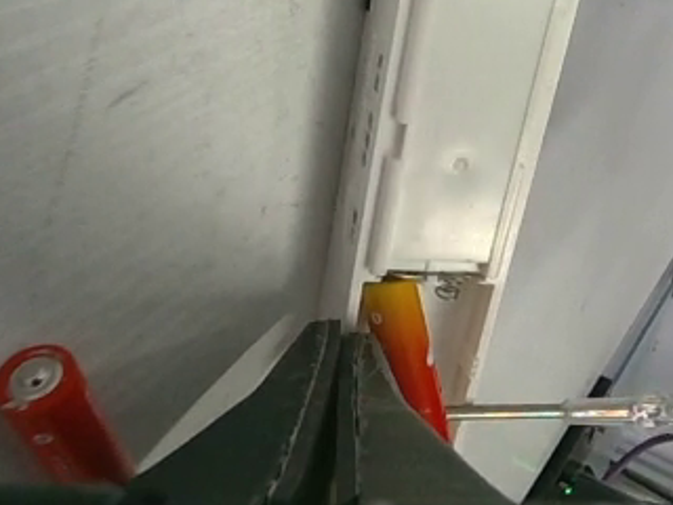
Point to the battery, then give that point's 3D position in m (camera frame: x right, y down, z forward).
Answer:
(406, 360), at (0.012, 0.019, 0.145)

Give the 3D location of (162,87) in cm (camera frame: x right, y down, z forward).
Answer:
(-2.2, -2.1, 10.9)

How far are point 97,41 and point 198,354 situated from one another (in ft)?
0.195

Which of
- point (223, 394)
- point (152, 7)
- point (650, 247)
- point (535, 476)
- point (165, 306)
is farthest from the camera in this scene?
point (650, 247)

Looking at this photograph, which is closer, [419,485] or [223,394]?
[419,485]

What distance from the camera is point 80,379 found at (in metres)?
0.107

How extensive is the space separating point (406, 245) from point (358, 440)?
6.6cm

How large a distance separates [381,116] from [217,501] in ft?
0.269

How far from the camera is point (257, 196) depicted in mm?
136

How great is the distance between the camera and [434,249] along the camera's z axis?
0.156 metres

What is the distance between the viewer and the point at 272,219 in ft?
0.467

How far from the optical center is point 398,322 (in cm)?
14.9

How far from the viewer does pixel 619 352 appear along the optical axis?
586mm

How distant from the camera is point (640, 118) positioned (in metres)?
0.354

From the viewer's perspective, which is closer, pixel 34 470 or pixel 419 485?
pixel 419 485

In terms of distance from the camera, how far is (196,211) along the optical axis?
0.124 metres

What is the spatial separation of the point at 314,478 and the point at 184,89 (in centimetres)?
5.6

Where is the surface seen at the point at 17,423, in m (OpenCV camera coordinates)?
(-0.039, 0.021, 0.102)
